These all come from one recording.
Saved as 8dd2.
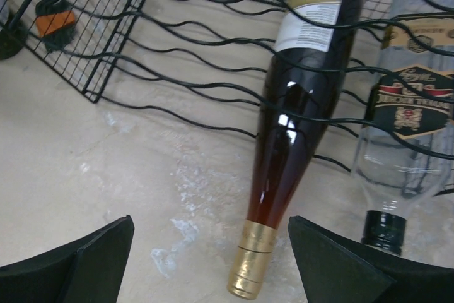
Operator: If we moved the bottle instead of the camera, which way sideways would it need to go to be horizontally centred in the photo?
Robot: left
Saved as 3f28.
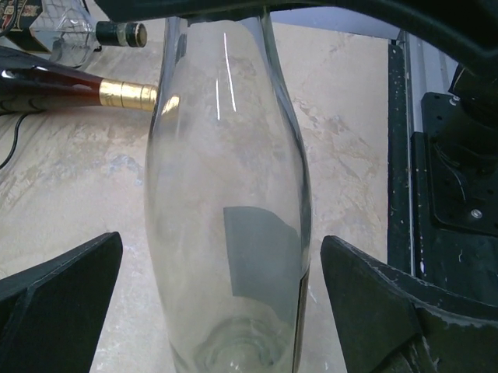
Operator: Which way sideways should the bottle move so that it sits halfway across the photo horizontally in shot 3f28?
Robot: right
